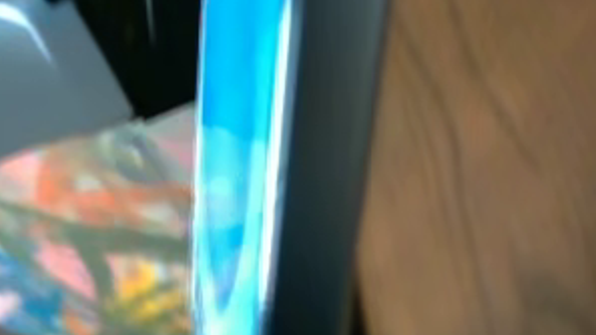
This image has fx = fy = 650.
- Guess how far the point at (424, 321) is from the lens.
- It's 47.3 centimeters away.
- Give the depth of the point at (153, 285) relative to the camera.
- The point at (153, 285) sits about 122.6 centimeters away.
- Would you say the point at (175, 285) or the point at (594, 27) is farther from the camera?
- That's the point at (175, 285).
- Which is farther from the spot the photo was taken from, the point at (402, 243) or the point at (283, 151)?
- I'd go with the point at (402, 243).
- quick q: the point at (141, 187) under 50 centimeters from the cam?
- no
